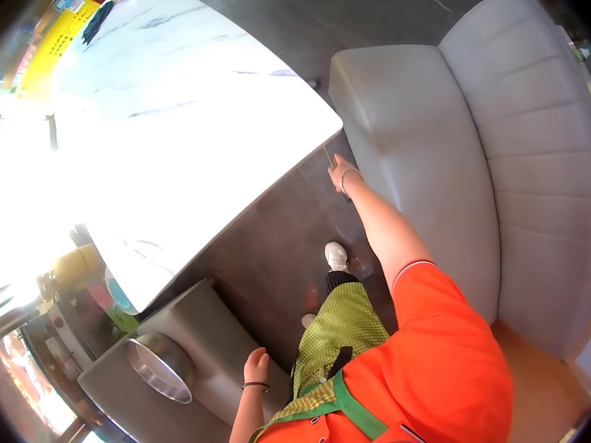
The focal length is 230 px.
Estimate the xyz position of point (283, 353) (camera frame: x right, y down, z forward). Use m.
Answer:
(-0.086, 0.894, 1.349)

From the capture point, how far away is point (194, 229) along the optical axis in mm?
375

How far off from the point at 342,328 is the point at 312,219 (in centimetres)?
58.8

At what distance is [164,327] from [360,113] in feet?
3.426

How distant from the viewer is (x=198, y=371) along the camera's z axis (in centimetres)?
75.3

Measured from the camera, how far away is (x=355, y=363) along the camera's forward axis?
0.841 ft

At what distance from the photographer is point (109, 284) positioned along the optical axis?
2.698 ft

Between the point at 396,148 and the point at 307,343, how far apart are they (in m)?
0.629

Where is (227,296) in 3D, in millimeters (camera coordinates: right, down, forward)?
(-379, 412, 1167)

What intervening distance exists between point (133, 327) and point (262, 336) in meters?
0.797

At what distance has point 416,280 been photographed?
24.2 centimetres

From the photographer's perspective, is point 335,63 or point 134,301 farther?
point 335,63

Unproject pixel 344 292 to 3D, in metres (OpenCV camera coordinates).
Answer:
(0.155, 0.223, 0.680)

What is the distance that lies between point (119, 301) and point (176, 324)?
0.439m

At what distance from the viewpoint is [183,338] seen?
73.9cm

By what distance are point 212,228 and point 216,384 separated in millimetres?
813

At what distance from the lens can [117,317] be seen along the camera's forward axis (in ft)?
2.874

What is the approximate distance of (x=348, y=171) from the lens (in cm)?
46.9

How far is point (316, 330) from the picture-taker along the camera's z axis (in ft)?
2.065
